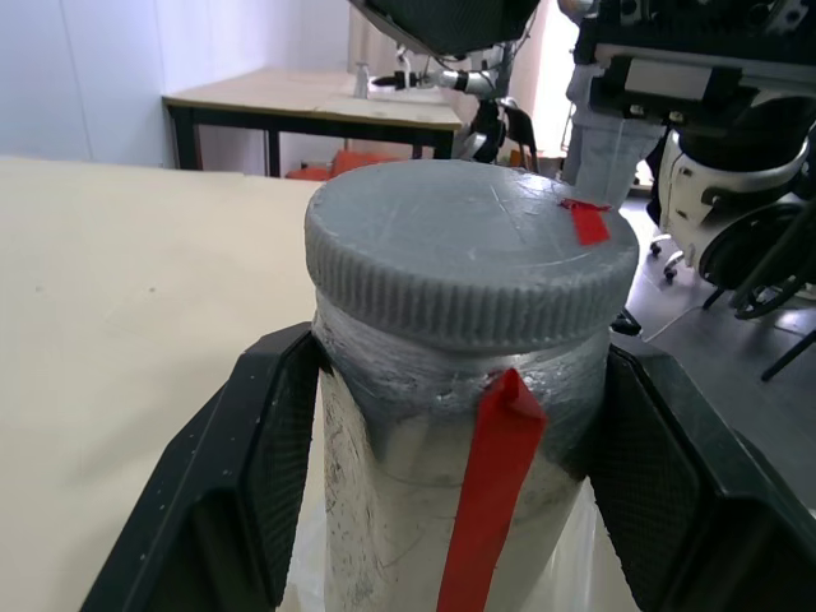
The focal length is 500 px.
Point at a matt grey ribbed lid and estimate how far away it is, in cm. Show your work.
Pixel: (443, 254)
Edge pixels: (306, 236), (631, 276)
Size in the image = √((631 − 306)² + (276 − 236)²) = 327 px
True size ≈ 4.6 cm
Depth = focal length × true size ÷ size in the image = 500 × 4.6 ÷ 327 = 7.0 cm
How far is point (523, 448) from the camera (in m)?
0.07
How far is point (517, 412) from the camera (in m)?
0.06
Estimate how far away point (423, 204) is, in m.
0.09
